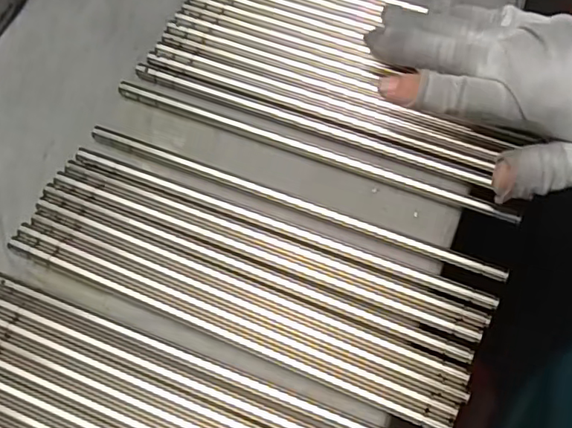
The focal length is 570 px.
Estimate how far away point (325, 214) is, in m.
0.292
